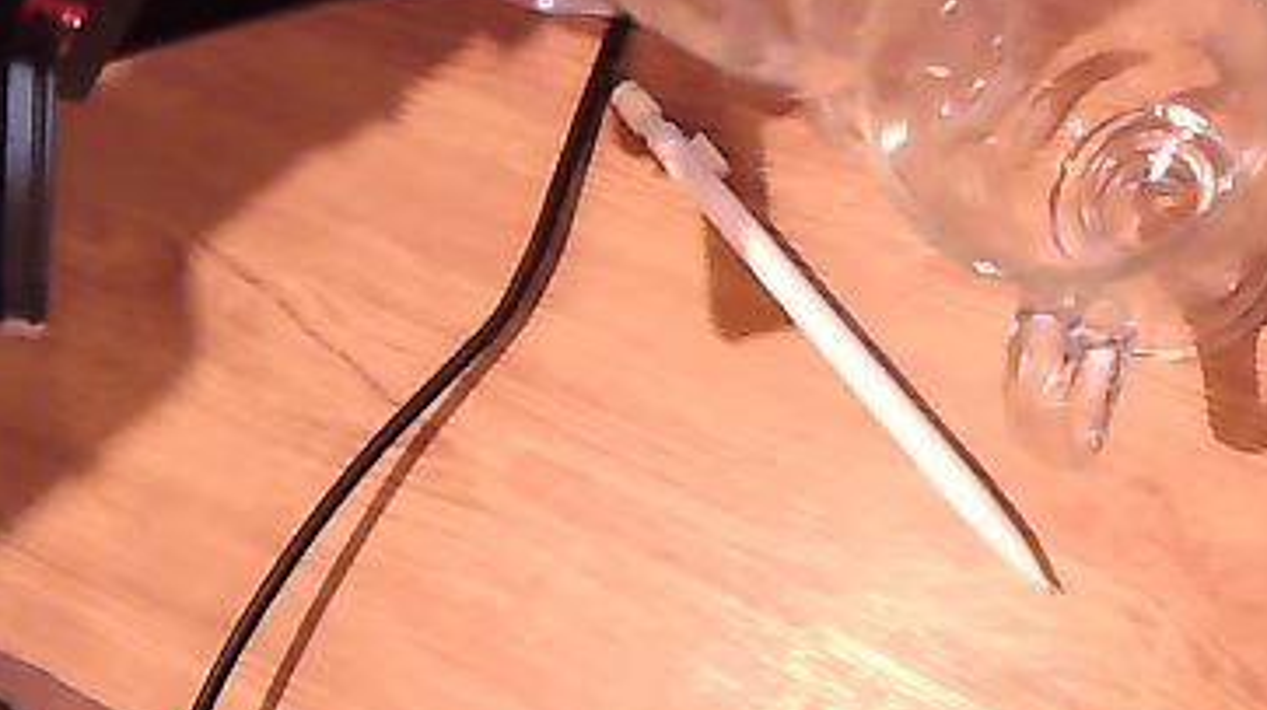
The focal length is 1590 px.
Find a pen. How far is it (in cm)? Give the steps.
Location: (834, 334)
Edges: (624, 82), (1051, 587)
Size in the image = √((1051 - 624)² + (587 - 82)²) = 661 px
Real size ≈ 15.1 cm
Depth = focal length × real size / size in the image = 1590 × 15.1 / 661 = 36.3 cm
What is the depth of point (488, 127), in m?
0.38
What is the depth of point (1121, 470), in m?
0.34
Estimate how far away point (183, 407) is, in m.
0.41
